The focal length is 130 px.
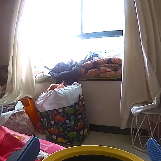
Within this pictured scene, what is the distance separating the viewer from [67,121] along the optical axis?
4.043ft

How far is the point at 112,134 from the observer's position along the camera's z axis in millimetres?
1436

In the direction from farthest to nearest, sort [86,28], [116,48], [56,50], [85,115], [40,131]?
[56,50]
[86,28]
[116,48]
[40,131]
[85,115]

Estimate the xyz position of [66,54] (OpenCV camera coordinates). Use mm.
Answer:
(-275, -513, 2522)

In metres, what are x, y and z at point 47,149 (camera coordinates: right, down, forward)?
(-0.116, 0.224, 0.392)

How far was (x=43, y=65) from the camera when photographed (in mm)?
2339

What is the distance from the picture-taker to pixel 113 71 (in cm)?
145.5

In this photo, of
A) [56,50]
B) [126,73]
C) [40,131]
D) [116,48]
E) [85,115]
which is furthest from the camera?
[56,50]

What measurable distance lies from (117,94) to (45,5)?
262.5cm

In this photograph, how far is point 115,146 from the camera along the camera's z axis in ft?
3.89

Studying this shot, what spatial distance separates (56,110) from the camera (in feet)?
4.02

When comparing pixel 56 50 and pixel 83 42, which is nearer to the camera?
pixel 83 42

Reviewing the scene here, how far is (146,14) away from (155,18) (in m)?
0.10

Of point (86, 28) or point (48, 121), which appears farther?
point (86, 28)

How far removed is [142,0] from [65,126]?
1.50 meters

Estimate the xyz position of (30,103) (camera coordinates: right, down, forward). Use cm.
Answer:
(-68.5, 28.8, 170.7)

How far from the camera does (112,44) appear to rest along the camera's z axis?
2.15m

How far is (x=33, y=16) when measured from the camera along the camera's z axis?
2089 millimetres

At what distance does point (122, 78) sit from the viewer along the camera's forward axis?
48.57 inches

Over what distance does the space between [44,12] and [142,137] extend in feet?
9.91

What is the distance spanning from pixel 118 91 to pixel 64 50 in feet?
5.00

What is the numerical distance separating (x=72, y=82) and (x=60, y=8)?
193.4 centimetres

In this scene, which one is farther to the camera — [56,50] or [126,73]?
[56,50]
